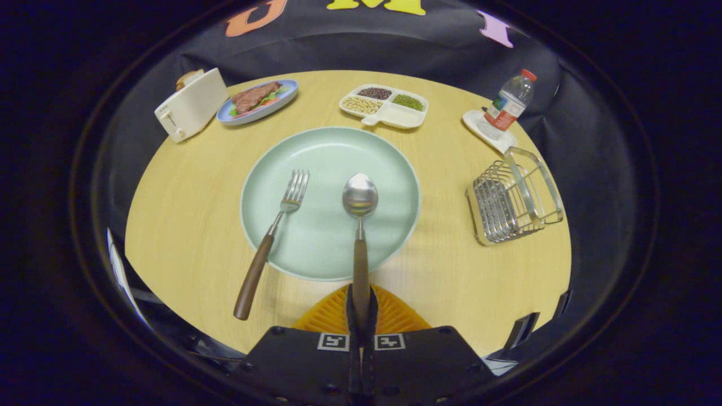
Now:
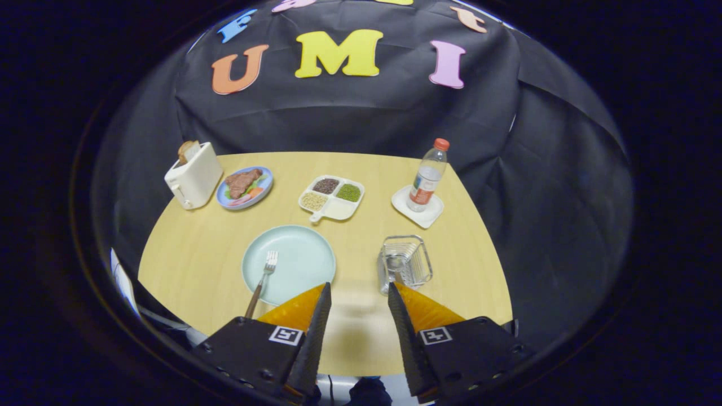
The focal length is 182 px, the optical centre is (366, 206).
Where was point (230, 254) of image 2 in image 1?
[227, 182]
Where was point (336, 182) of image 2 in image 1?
[388, 92]
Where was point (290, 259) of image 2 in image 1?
[331, 179]
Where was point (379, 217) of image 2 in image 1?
[452, 135]
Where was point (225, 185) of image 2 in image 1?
[231, 103]
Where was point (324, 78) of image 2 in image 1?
[362, 10]
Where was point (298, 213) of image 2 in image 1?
[338, 119]
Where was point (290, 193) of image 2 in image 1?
[323, 101]
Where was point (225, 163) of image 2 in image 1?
[234, 90]
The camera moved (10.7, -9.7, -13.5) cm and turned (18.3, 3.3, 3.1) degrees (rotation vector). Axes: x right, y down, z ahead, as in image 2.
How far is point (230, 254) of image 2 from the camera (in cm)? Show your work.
Same point in image 1: (227, 182)
Lens distortion: too large to triangulate
Estimated depth ≈ 33.6 cm
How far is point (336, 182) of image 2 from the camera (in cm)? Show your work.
Same point in image 1: (388, 92)
Lens distortion: too large to triangulate
Estimated depth ≈ 54.5 cm
